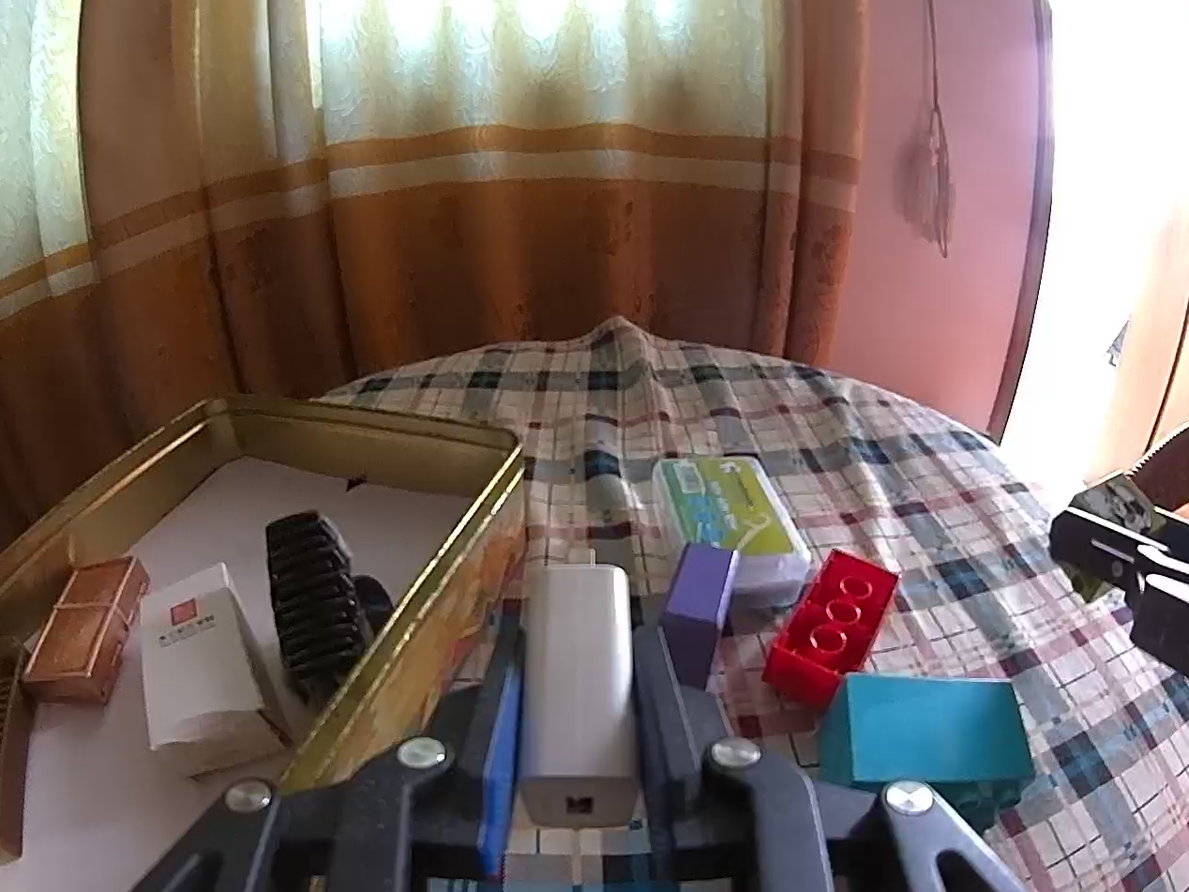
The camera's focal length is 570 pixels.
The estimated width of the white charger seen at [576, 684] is 1.9 centimeters.
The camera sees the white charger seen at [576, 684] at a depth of 10.0 centimeters.
